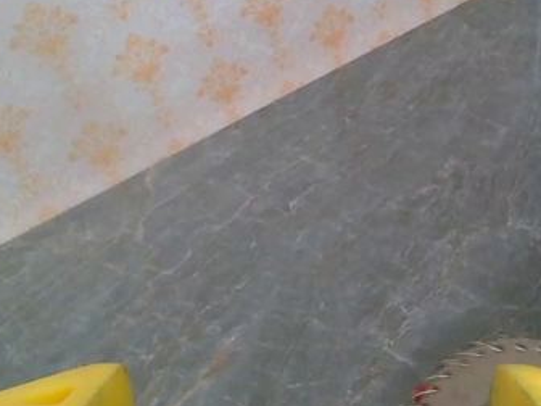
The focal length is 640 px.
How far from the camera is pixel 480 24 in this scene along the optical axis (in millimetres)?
711

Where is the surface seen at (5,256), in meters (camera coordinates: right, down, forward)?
(-0.240, 0.048, 0.591)

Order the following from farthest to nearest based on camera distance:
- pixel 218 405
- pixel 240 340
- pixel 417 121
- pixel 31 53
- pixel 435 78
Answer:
pixel 435 78, pixel 417 121, pixel 31 53, pixel 240 340, pixel 218 405

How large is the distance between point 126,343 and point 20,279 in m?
0.140

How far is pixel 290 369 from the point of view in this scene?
0.437 meters

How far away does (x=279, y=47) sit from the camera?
67.9cm

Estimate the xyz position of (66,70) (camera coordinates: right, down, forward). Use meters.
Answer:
(-0.184, -0.121, 0.576)

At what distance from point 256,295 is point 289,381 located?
0.262 feet

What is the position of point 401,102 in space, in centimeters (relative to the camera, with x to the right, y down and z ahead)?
(13.4, -10.3, 63.4)

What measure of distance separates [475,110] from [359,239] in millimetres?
195

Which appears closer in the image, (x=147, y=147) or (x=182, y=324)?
(x=182, y=324)

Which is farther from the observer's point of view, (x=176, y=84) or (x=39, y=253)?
(x=176, y=84)

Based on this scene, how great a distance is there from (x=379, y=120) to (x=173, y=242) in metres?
0.232

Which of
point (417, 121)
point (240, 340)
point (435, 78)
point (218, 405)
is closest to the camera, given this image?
point (218, 405)

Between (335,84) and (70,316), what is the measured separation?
0.358 meters

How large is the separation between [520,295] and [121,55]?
406 millimetres

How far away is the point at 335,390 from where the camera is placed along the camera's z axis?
41.8 cm

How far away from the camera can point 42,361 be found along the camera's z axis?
1.615ft

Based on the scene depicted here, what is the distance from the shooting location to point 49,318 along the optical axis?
0.523 meters

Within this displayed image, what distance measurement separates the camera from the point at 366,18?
721mm

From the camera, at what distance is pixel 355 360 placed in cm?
43.1

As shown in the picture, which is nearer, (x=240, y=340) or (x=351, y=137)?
(x=240, y=340)

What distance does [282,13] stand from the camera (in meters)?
0.662
